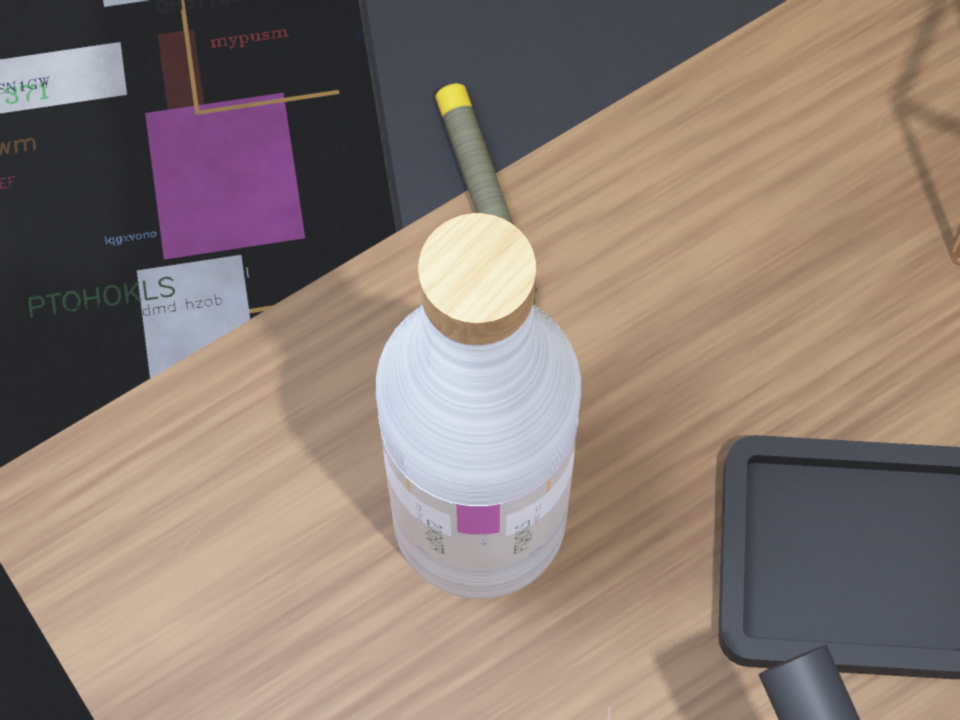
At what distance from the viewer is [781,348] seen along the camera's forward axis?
2.813 feet

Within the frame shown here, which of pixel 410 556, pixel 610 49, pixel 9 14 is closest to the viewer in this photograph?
pixel 410 556

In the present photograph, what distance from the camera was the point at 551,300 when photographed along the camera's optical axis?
864 millimetres

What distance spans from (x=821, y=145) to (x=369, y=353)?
0.182 m

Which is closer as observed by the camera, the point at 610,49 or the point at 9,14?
the point at 610,49

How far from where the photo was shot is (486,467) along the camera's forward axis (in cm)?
69.1

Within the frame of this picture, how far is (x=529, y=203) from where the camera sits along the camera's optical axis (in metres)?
0.876

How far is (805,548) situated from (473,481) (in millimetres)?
177

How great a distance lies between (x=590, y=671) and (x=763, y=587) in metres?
0.066

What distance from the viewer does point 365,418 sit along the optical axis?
0.849m

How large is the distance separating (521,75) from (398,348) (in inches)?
9.04

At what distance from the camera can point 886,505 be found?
0.835m

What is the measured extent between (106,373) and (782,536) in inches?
43.07

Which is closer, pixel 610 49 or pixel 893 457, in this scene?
pixel 893 457

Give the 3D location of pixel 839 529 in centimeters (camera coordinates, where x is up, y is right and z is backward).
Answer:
(-5.8, 12.3, -83.2)

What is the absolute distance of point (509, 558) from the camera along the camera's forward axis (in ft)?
2.569

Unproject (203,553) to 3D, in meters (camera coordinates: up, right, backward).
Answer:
(-0.066, -0.095, -0.833)

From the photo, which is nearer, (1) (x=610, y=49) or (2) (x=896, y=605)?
(2) (x=896, y=605)

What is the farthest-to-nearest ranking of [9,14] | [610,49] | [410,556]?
[9,14]
[610,49]
[410,556]

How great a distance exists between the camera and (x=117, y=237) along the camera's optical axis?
1.890 m

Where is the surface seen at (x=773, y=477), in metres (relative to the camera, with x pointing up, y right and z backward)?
(-0.041, 0.101, -0.838)

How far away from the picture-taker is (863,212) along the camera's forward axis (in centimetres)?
87.5

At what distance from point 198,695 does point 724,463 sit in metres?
0.197
